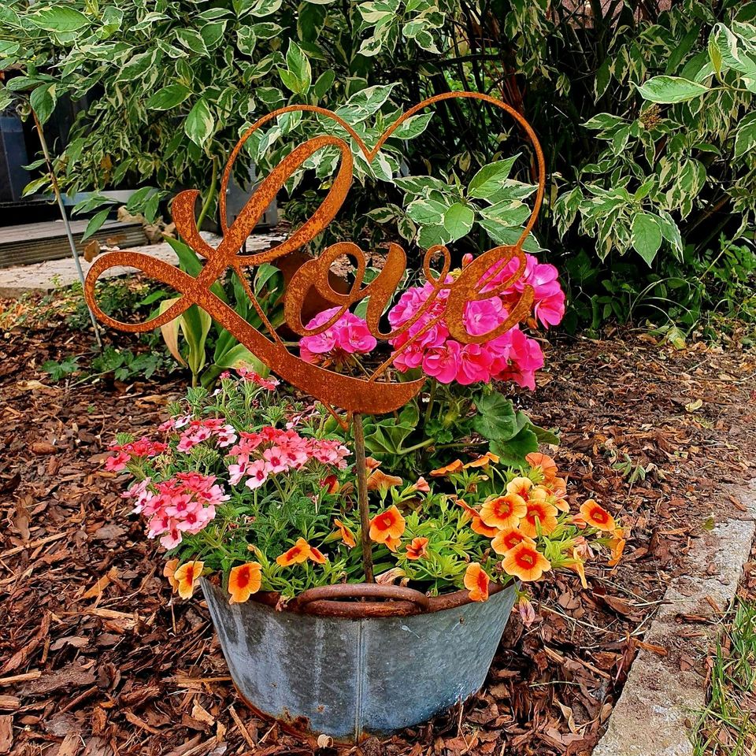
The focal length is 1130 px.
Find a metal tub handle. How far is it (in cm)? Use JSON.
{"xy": [363, 608], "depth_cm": 97.8}
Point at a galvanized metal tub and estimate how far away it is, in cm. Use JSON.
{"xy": [357, 655], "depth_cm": 102.5}
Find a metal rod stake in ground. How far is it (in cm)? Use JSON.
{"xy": [64, 221], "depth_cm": 191.0}
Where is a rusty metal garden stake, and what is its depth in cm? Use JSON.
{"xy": [363, 495], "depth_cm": 101.1}
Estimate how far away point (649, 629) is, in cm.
127.1
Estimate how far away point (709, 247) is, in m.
2.585
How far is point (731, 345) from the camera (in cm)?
225.1
